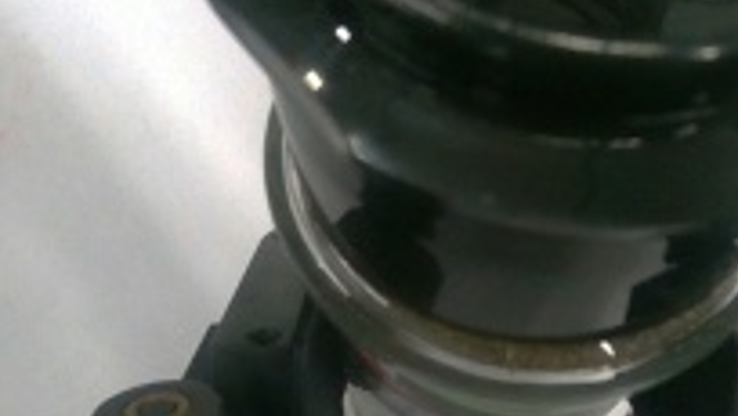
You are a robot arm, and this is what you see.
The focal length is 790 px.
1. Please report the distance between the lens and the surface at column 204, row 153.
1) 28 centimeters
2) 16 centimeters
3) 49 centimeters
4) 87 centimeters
2) 16 centimeters
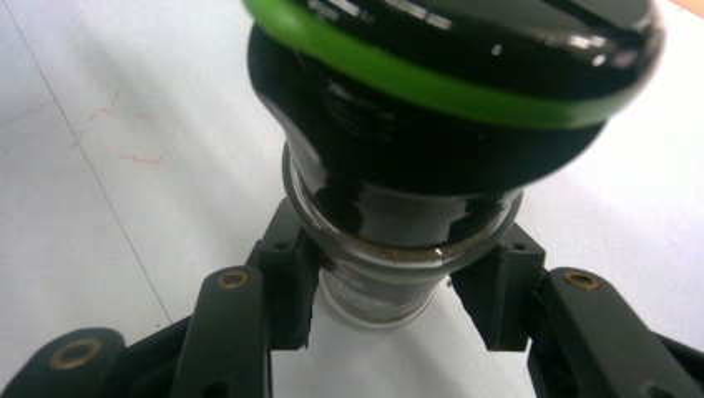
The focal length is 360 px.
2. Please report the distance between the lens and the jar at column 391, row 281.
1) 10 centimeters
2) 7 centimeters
2) 7 centimeters
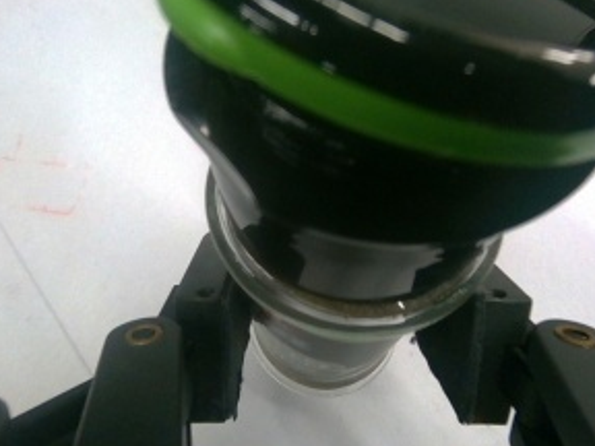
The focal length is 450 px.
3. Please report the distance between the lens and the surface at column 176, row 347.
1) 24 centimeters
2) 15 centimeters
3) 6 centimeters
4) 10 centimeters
3) 6 centimeters
